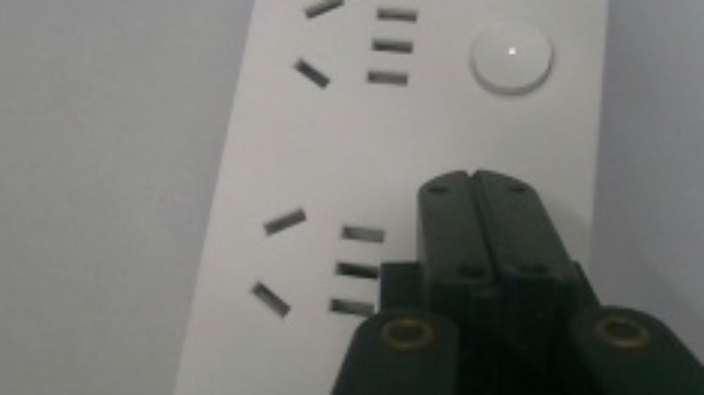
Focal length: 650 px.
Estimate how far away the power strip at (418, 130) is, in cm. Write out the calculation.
Physical size ~ 6.6 cm
Edge pixels: (238, 94), (593, 165)
Size in the image = sqrt((593 - 238)**2 + (165 - 94)**2) = 362 px
Distance = focal length * physical size / size in the image = 650 * 6.6 / 362 = 11.9 cm
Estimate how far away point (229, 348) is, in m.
0.110
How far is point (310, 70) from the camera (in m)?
0.121
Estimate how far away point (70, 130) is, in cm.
15.7
